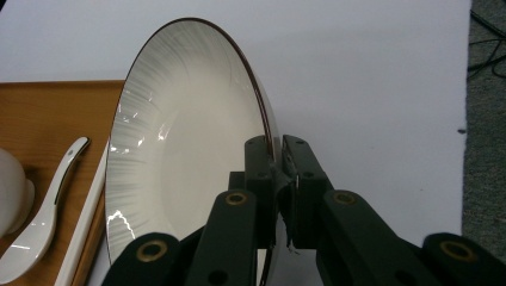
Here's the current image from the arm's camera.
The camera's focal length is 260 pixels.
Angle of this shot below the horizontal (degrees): 59
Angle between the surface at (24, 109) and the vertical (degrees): 89
